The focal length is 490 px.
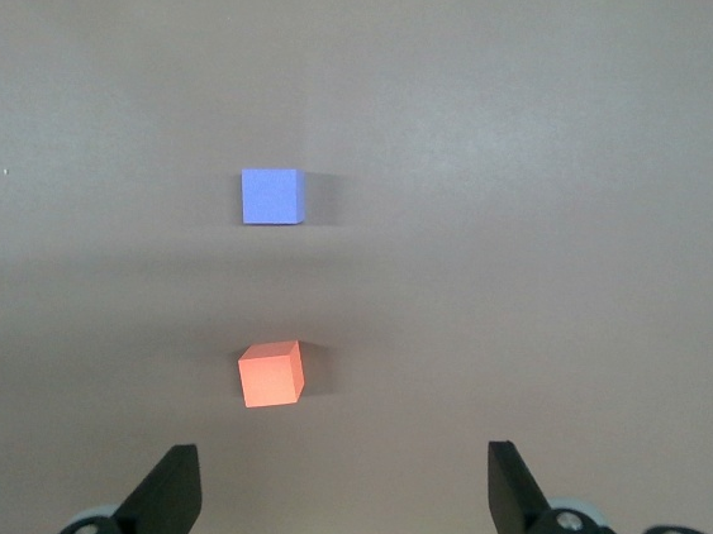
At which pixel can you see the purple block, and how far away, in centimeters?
(272, 196), 54.6 centimeters

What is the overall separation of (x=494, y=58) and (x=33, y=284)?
0.638m

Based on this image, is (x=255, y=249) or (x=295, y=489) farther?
(x=295, y=489)

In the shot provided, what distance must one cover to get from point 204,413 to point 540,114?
571mm

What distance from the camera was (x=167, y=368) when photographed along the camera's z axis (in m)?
0.651

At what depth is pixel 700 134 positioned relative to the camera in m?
0.566

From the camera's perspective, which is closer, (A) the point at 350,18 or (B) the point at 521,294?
(A) the point at 350,18

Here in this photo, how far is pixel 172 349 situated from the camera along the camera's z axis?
646 millimetres

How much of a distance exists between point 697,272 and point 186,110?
659mm

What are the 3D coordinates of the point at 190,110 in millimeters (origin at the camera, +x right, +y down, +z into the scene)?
(-198, -187, 596)

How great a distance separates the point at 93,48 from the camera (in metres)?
0.590

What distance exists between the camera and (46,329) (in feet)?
2.136

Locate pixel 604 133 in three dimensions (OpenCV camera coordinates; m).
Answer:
(0.297, -0.160, 0.572)

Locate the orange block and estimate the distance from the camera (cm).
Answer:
(271, 372), 58.2 cm

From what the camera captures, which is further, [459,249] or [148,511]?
[459,249]

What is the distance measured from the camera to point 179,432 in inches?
26.17

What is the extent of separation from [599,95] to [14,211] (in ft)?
2.393

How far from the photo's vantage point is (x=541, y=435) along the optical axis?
638mm

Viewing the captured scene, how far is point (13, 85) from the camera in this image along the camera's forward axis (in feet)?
1.976
